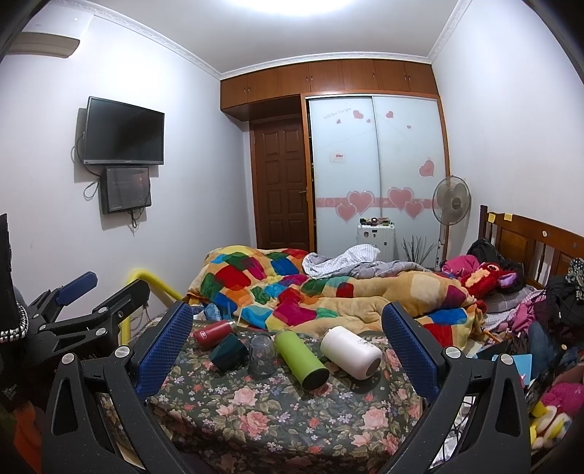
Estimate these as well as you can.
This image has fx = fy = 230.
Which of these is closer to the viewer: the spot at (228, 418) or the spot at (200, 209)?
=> the spot at (228, 418)
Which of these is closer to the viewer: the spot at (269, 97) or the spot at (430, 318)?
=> the spot at (430, 318)
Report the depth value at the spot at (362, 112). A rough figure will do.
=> 7 ft
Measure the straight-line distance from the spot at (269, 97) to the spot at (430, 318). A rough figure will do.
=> 8 ft
